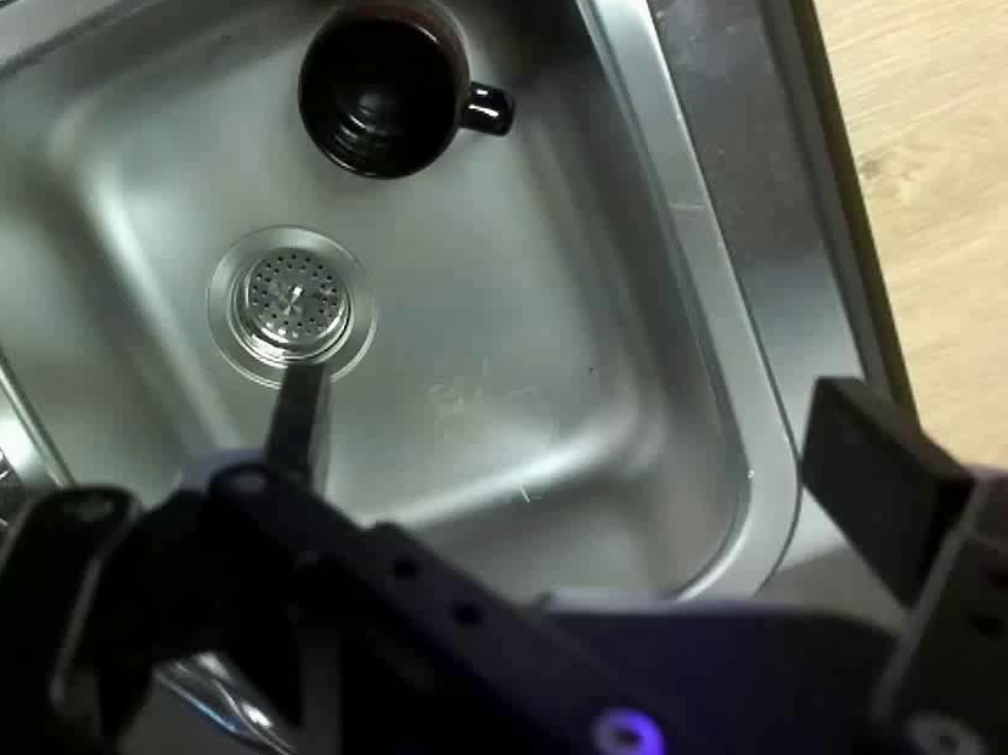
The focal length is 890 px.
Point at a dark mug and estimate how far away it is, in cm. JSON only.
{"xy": [389, 90], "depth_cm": 48.1}
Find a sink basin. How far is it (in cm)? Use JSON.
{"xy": [118, 215], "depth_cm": 62.3}
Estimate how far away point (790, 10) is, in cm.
42.5
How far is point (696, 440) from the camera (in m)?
0.584
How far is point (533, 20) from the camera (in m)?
0.515
